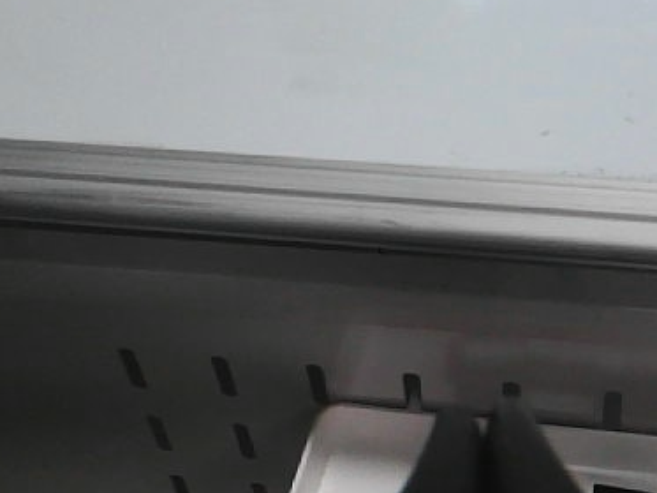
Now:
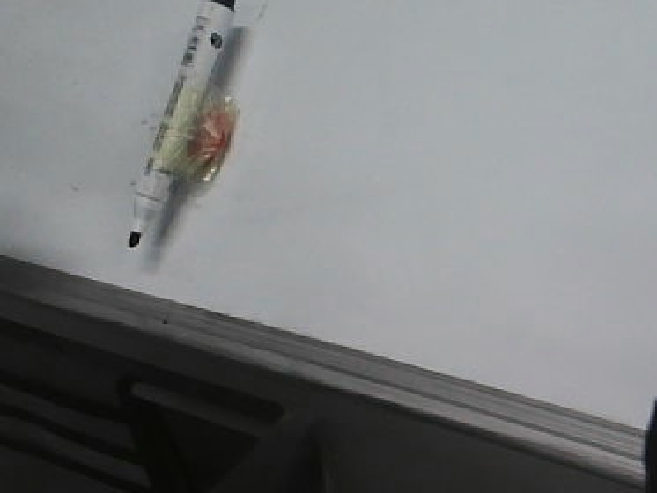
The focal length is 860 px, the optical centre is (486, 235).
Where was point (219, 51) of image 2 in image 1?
out of view
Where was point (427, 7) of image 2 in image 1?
out of view
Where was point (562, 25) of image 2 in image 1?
out of view
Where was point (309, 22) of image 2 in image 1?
out of view
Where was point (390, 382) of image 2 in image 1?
out of view
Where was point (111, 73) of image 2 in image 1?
out of view
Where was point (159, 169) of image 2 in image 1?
out of view
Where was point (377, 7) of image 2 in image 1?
out of view
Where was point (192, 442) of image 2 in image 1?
out of view
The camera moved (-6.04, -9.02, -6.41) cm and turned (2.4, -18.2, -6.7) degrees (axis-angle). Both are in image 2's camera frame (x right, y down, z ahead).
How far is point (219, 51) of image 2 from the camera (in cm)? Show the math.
Match in image 1: out of view, so can't triangulate
Depth by eye ≈ 42.3 cm
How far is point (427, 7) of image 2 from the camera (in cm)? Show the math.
Match in image 1: out of view, so can't triangulate
Depth by eye ≈ 39.6 cm
